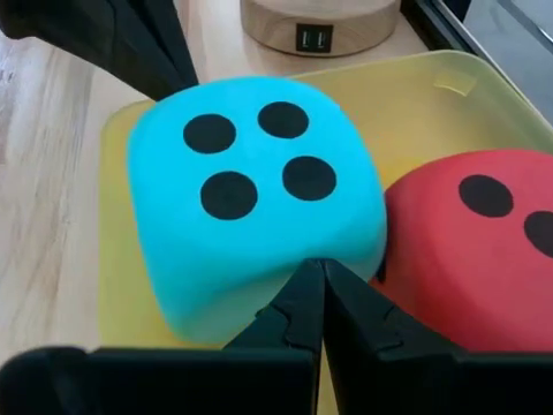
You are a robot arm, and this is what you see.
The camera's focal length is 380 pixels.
Q1. Suppose the cyan die at (x=257, y=197) got nudged directly toward the red die at (x=519, y=269). Would it move to the right or left in the image?
A1. right

Q2. If this photo were mirrored horizontally, on which side of the red die at (x=519, y=269) would the gripper appear, right or left?
A2. right

